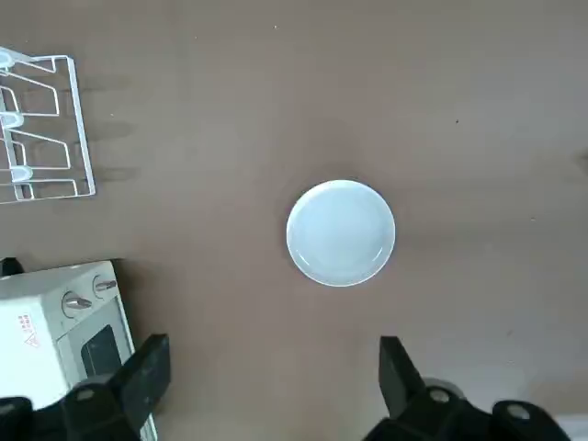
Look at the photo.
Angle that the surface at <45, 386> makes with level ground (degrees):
0 deg
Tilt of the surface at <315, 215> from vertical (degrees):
86 deg
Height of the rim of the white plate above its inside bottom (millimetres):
13 mm
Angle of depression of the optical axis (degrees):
81 deg
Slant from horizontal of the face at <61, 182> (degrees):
2 deg
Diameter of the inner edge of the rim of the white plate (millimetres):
170 mm
